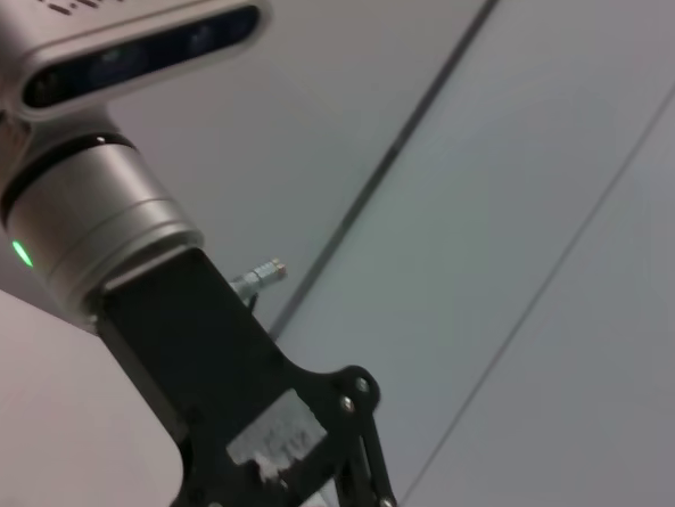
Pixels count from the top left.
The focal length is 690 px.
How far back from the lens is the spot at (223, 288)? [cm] Around 18.3 centimetres.
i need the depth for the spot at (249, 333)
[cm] Maybe 17.8 centimetres.
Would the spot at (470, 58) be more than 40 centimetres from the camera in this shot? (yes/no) Yes.
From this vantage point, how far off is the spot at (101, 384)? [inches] 19.7 inches from the camera.
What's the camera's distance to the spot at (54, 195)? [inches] Somewhere near 7.1 inches.
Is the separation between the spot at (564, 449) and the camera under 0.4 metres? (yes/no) No.
